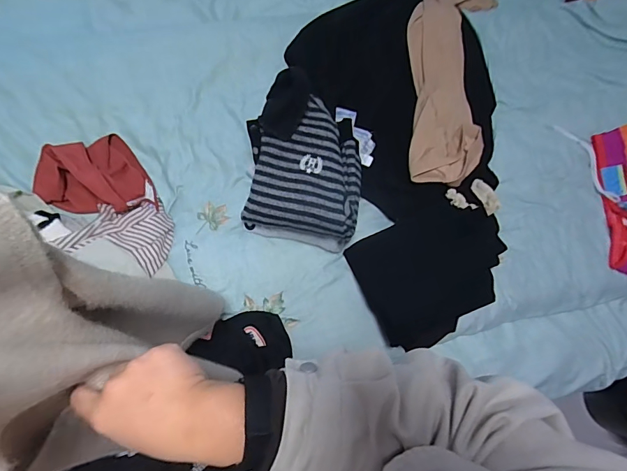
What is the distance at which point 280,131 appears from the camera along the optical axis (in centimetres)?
75.9

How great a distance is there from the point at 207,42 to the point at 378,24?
45.0cm

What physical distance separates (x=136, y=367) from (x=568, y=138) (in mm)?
1057

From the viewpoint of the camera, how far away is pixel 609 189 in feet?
3.092

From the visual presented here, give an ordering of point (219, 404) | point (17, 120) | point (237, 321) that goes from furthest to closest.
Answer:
point (17, 120) → point (237, 321) → point (219, 404)

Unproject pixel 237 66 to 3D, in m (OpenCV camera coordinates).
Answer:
(-0.191, -0.423, 1.000)

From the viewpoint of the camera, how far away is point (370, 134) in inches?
36.73

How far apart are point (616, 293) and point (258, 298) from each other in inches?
33.57

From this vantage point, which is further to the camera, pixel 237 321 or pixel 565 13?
pixel 565 13

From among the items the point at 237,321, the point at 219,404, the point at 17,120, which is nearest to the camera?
the point at 219,404

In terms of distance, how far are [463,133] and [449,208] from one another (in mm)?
209

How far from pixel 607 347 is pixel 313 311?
0.707 metres

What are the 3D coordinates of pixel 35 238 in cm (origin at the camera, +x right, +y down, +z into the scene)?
(-16.8, 0.2, 24.5)

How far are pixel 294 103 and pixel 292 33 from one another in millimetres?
425

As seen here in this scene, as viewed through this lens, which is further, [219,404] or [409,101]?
[409,101]

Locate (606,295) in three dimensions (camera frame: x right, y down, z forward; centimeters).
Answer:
(70.0, 14.4, 94.7)

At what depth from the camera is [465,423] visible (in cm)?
27.7

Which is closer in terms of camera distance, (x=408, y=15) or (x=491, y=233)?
(x=491, y=233)

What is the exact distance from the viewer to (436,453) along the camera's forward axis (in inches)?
9.74

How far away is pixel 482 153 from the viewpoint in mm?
941

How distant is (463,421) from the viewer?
0.278 meters

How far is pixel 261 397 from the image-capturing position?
0.293 meters

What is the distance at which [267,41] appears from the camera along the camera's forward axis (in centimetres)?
103.8
